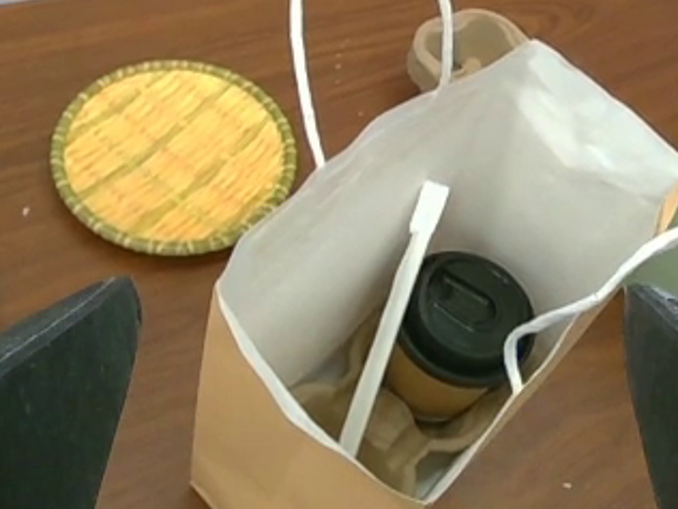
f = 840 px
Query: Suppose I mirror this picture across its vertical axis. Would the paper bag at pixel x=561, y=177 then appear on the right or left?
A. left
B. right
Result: A. left
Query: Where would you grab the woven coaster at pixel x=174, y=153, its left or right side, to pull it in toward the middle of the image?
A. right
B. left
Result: A. right
